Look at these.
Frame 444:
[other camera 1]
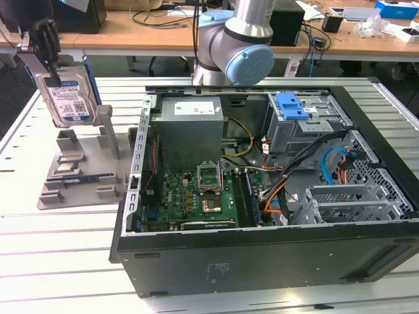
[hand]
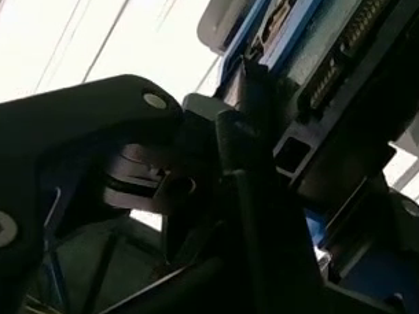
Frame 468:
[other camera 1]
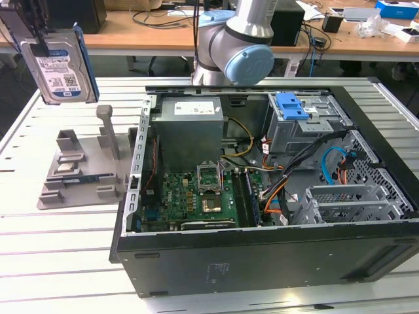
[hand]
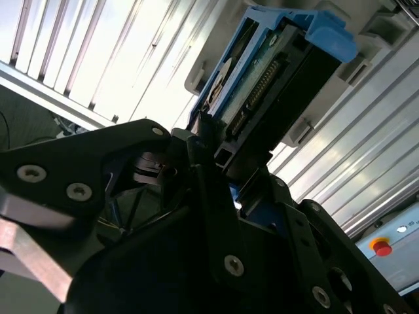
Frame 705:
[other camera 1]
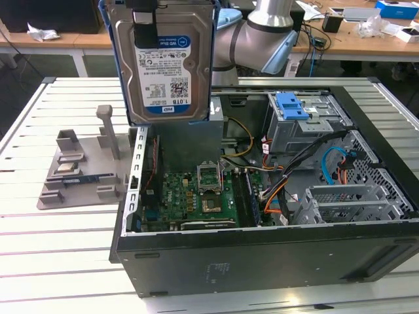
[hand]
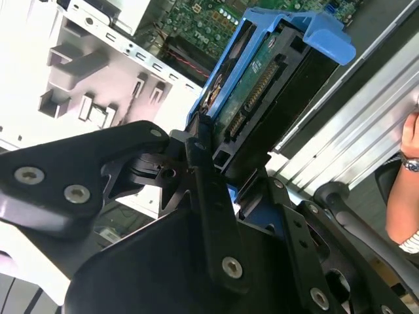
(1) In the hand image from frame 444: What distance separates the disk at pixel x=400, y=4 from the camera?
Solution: 10.1 cm
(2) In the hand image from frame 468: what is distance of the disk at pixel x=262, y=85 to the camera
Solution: 11.2 cm
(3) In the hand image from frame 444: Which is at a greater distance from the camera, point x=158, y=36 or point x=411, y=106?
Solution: point x=158, y=36
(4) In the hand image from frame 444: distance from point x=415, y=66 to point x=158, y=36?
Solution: 25.0 cm
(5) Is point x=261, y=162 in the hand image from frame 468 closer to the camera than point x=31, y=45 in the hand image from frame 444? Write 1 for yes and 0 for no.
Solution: 1
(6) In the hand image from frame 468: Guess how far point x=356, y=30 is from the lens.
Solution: 33.4 cm
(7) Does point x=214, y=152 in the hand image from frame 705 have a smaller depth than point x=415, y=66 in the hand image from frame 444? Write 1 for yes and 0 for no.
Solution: 0
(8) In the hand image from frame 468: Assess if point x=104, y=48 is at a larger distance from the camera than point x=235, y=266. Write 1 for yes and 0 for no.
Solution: 1
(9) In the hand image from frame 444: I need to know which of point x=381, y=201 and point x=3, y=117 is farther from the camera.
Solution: point x=381, y=201
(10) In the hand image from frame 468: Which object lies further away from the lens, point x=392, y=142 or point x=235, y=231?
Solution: point x=392, y=142
